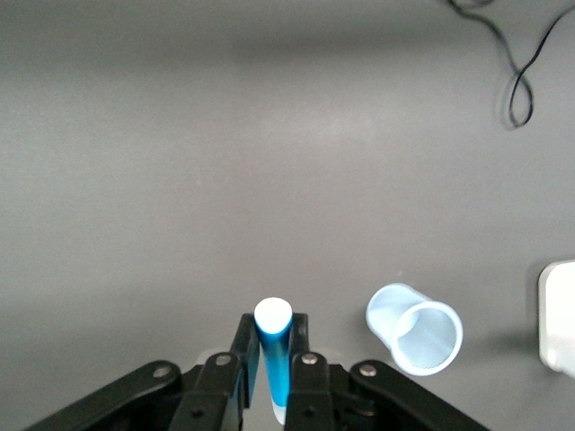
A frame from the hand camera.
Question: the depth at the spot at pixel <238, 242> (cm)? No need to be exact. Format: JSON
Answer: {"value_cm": 47}

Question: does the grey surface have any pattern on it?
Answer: no, it looks plain and smooth with no obvious pattern.

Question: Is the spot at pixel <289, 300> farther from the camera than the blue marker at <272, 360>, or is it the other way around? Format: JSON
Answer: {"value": "spot at pixel <289, 300>"}

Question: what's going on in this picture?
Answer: a black gripper is holding a blue and white cylinder that looks like a marker over a plain grey surface, with a pale blue cup lying on its side, a white object at the right edge and a dark cable nearby.

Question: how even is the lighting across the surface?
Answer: it's uneven, with a brighter patch near the upper middle and darker areas toward the edges.

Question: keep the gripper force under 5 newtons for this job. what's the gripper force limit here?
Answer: the gripper force should stay under 5 newtons.

